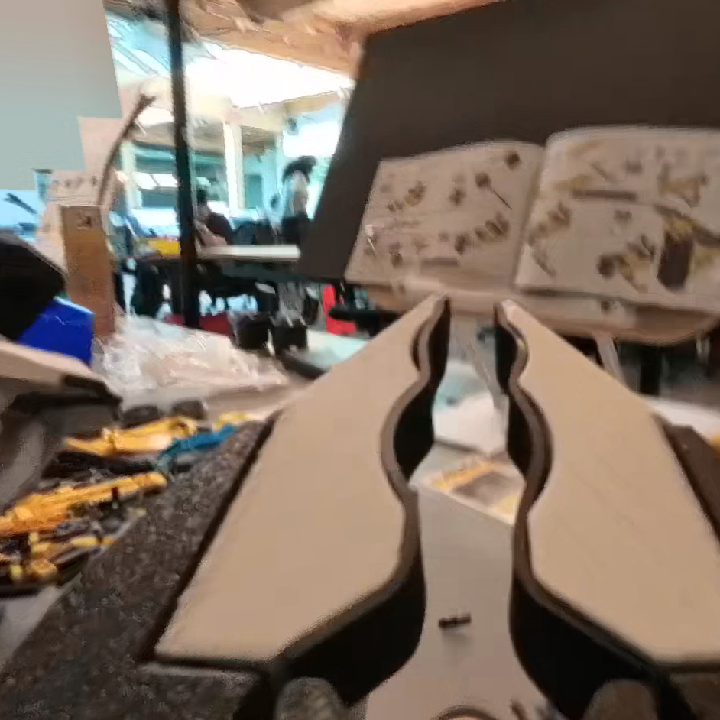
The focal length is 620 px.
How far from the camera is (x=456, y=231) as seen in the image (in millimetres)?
519

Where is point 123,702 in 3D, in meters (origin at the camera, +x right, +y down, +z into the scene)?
(-0.022, 0.033, 0.065)

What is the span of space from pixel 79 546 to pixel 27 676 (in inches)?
14.07

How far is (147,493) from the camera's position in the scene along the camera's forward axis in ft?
1.535

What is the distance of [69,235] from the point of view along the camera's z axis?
106.5 cm

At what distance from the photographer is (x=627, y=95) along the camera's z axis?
1.445ft

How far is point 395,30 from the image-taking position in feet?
2.137

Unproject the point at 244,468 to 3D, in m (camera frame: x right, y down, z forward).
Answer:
(-0.015, 0.015, 0.092)

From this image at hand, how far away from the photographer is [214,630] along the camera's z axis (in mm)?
70

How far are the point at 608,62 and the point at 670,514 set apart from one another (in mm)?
489

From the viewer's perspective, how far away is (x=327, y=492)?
0.085 m

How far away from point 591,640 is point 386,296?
520mm

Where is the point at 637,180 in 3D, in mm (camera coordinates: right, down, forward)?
(201, -129, 411)

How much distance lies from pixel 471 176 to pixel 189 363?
1.298 ft

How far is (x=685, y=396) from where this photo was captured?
3.156 meters

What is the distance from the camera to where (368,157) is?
0.635 meters
